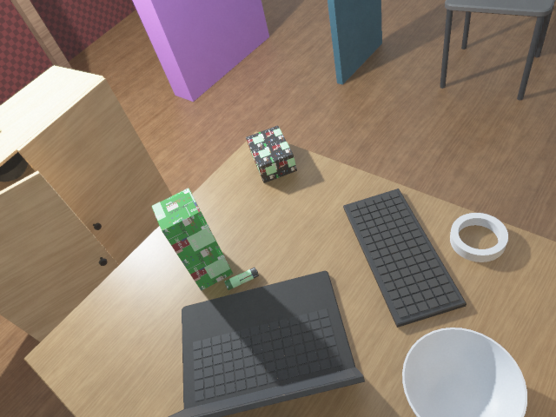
In this image, the depth of the box at 192,239 is roughly eight hundred twenty-three millimetres.
Looking at the spot at pixel 52,173 and the keyboard at 402,259, what sits nearer the lens is the keyboard at 402,259.
From the camera's viewpoint, the closer of the spot at pixel 162,214 and the spot at pixel 16,110 is the spot at pixel 162,214.
Seen from the camera, the bowl at 462,376 lies at a depth of seven hundred twenty-two millimetres.
